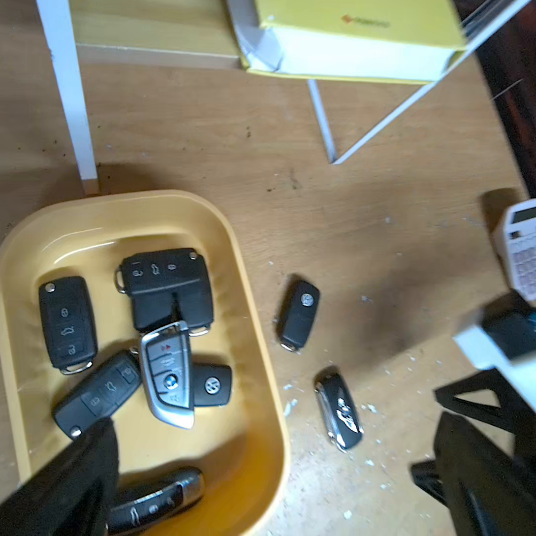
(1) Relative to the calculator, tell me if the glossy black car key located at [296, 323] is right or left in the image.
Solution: Left
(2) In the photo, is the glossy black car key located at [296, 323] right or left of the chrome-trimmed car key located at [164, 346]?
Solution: Right
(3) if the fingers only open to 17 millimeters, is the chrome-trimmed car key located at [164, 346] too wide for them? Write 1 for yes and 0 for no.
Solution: 1
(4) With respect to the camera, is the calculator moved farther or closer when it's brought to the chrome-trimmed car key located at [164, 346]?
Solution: Closer
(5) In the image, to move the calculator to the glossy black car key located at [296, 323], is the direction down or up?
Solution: Down
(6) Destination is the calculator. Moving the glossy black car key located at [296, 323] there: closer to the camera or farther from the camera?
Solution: Farther
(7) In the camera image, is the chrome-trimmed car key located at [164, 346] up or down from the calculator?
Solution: Down
